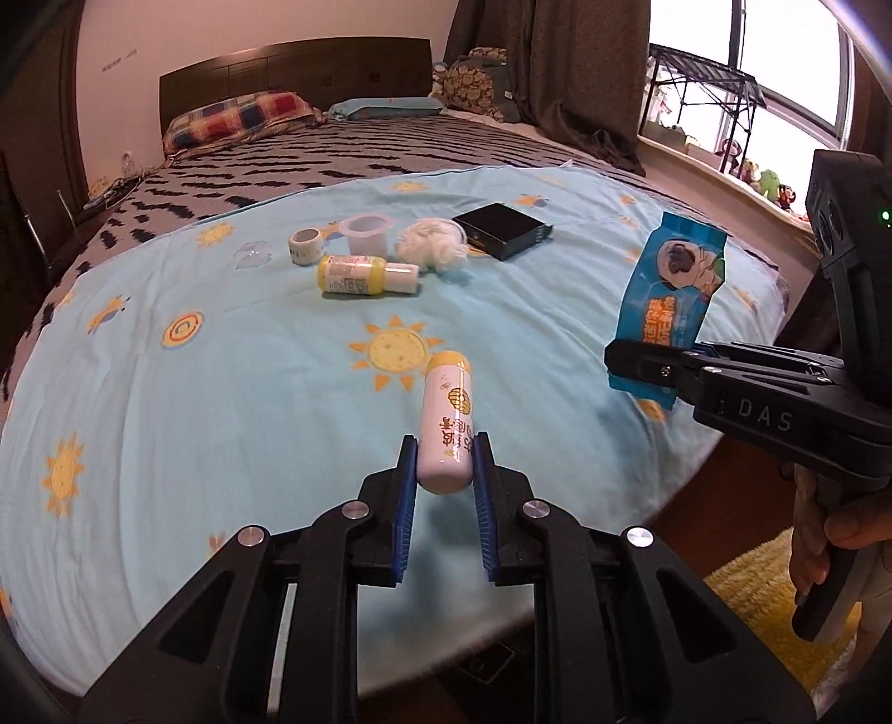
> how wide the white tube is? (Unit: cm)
1.7 centimeters
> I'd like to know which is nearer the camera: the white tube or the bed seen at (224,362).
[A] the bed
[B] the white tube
[B] the white tube
